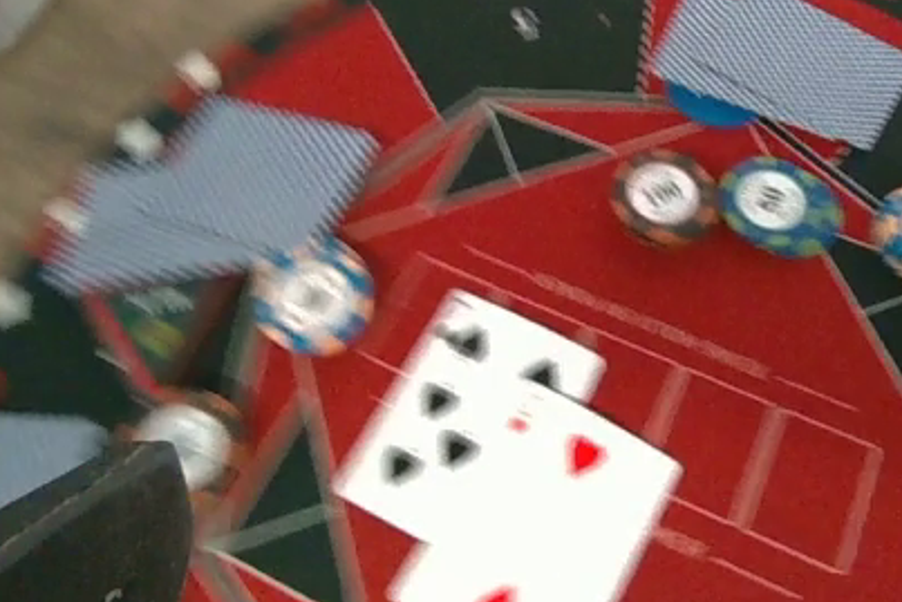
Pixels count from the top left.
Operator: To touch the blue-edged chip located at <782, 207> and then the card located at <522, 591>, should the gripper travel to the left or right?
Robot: left
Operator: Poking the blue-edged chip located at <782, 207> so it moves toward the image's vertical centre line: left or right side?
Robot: right
